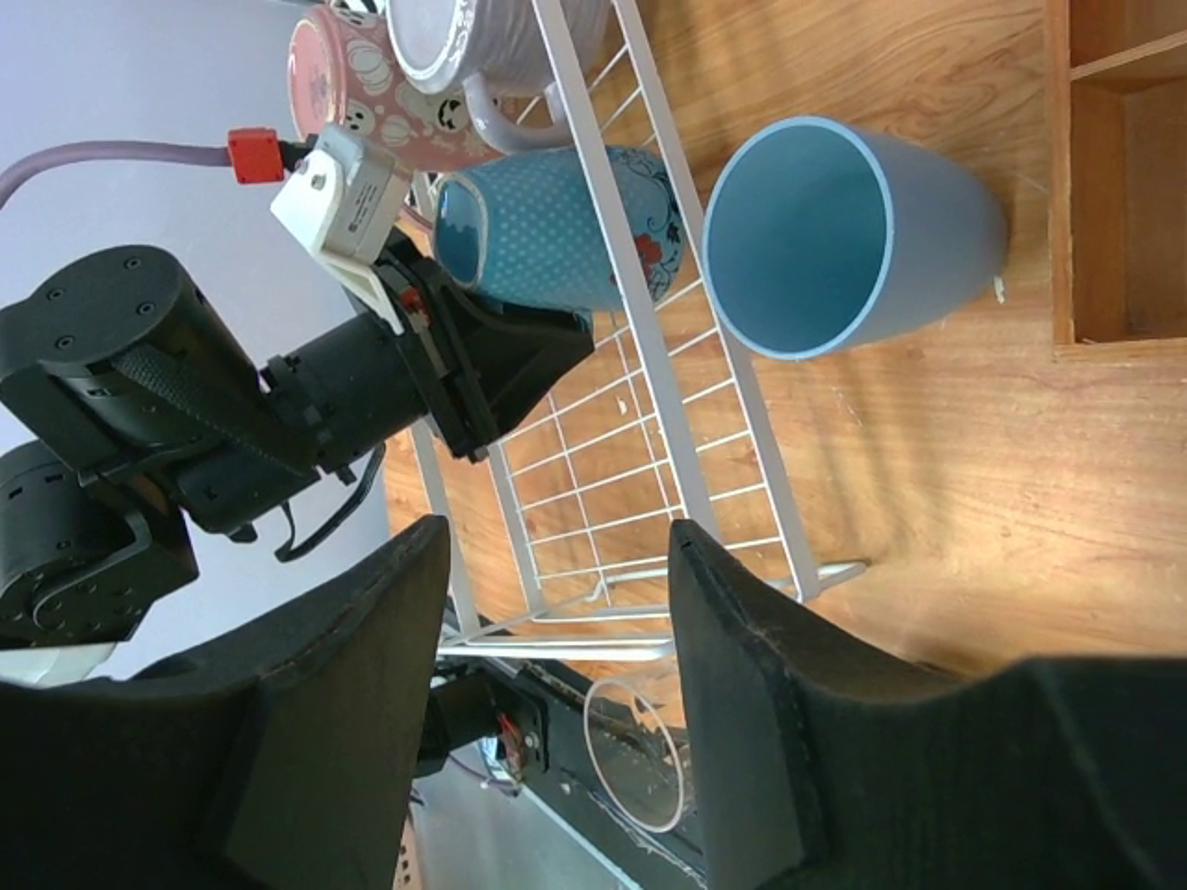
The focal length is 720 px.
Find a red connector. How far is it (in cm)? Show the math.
Pixel: (253, 147)
Endpoints: (256, 128), (256, 182)
Apparent size = 182 - 128 = 54 px
Real size: about 2.0 cm
Depth = focal length * real size / apparent size = 720 * 2.0 / 54 = 26.7 cm
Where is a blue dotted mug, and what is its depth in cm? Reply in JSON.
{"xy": [516, 232], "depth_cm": 31.0}
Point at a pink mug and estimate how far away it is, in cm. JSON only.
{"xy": [347, 82], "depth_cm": 39.2}
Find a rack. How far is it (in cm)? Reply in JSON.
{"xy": [596, 483], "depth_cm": 53.0}
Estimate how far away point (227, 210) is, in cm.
81.4
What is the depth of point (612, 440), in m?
0.508
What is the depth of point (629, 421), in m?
0.488
